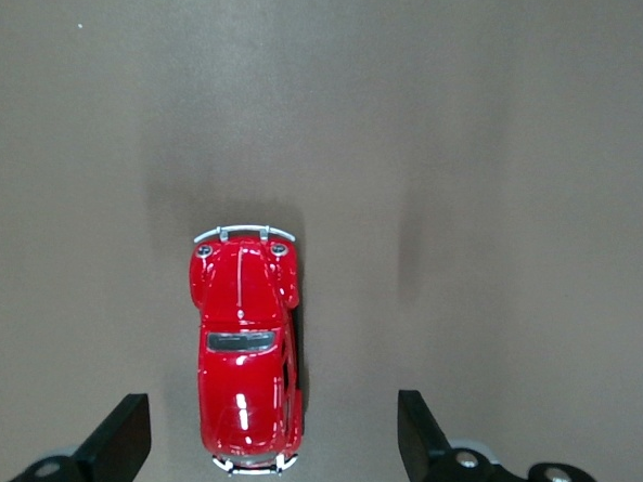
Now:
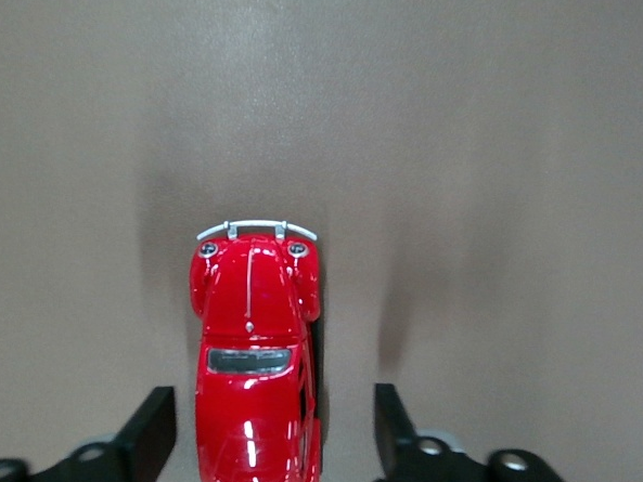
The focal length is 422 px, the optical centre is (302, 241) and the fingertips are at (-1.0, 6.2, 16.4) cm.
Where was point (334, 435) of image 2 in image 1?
[314, 404]
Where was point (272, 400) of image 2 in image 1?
[260, 373]
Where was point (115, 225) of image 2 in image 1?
[122, 231]
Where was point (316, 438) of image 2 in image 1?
[298, 405]
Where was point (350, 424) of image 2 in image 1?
[327, 393]
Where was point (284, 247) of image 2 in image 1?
[268, 247]
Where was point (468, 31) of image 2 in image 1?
[418, 64]
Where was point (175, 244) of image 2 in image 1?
[174, 245]
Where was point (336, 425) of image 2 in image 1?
[315, 395]
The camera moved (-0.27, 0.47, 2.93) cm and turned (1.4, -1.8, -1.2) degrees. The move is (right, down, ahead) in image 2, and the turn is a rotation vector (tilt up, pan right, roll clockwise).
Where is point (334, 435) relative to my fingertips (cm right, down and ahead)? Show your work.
Match in image 1: (314, 404)
Lens distortion: small
Corrected for the turn = (314, 404) rotated by (-1.4, 1.8, 1.2) degrees = (324, 417)
Parallax in y = 417 - 435 = -18 px
Pixels from centre = 417 - 241 = 176 px
Depth = (focal length * move down - pixels from centre * move ahead) / parallax = (422 * 0.47 - 176 * 2.93) / (-18) = (198.34 - 515.68) / (-18) = -317.34 / (-18) = 17.6 cm
Right of the camera = (x - centre x) * depth / focal length = (334 - 302) * 17.6 / 422 = 1.3 cm
Down from the camera = (y - centre y) * depth / focal length = (435 - 241) * 17.6 / 422 = 8.1 cm
Offset = (right, down, depth) - fingertips = (1.3, 8.1, 17.6) - (-1.0, 6.2, 16.4) = (2.3, 1.9, 1.2) cm
Would the fingertips close on that exact spot? no
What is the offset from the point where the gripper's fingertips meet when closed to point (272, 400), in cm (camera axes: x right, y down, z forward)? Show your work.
Match in image 1: (260, 373)
Lens distortion: small
Corrected for the turn = (260, 373) rotated by (-1.4, 1.8, 1.2) degrees = (270, 383)
Parallax in y = 383 - 400 = -17 px
Pixels from centre = 383 - 241 = 142 px
Depth = (focal length * move down - pixels from centre * move ahead) / parallax = (422 * 0.47 - 142 * 2.93) / (-17) = (198.34 - 416.06) / (-17) = -217.72 / (-17) = 12.8 cm
Right of the camera = (x - centre x) * depth / focal length = (272 - 302) * 12.8 / 422 = -0.9 cm
Down from the camera = (y - centre y) * depth / focal length = (400 - 241) * 12.8 / 422 = 4.8 cm
Offset = (right, down, depth) - fingertips = (-0.9, 4.8, 12.8) - (-1.0, 6.2, 16.4) = (0.1, -1.4, -3.6) cm
Would the fingertips close on that exact spot? maybe
